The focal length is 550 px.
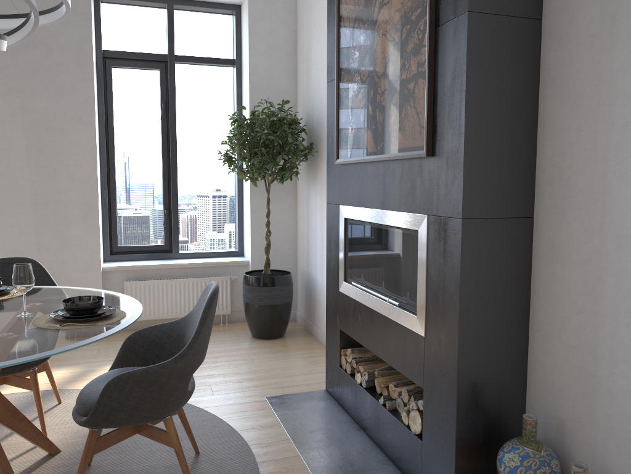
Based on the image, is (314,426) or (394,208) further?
(314,426)

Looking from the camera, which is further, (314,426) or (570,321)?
(314,426)

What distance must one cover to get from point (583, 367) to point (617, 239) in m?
0.47

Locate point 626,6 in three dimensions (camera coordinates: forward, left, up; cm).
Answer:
(168, -96, 71)

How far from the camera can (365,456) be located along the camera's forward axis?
268cm

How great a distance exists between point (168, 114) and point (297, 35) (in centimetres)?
142

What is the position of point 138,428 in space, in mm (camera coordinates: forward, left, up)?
(2366, 767, -826)

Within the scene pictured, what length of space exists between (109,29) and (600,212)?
181 inches

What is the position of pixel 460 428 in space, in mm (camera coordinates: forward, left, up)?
(2090, -555, -732)

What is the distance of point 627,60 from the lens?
169 centimetres

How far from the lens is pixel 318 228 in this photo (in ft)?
15.1

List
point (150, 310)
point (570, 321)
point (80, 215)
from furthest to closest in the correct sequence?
point (150, 310)
point (80, 215)
point (570, 321)

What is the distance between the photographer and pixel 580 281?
1889mm

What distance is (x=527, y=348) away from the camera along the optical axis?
7.06 ft

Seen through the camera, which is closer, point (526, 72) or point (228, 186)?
point (526, 72)

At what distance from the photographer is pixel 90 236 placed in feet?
15.2

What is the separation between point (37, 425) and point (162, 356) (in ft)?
3.30

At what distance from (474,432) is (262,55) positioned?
387 centimetres

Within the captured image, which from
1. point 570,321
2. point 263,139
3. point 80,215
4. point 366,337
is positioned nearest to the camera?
point 570,321

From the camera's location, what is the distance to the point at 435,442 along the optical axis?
223 centimetres

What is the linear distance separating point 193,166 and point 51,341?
11.6 ft

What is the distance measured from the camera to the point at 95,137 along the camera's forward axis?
4.58 meters

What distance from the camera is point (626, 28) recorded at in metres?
1.69
